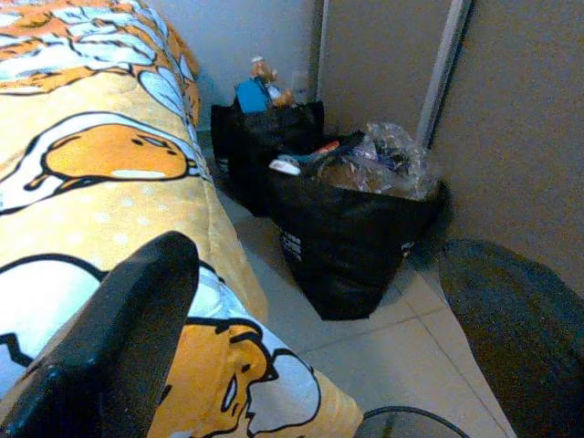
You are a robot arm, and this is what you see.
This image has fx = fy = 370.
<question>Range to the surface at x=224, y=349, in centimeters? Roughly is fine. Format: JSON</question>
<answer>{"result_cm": 26}</answer>
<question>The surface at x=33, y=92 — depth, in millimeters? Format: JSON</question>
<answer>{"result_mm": 446}</answer>
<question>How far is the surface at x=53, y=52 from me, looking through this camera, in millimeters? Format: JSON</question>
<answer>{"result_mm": 595}</answer>
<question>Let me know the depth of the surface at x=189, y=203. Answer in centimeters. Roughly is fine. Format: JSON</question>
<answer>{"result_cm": 34}</answer>
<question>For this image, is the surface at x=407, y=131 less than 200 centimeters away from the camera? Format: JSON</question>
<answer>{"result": true}</answer>
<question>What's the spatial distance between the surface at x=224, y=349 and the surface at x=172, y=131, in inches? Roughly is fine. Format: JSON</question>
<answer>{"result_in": 11}</answer>
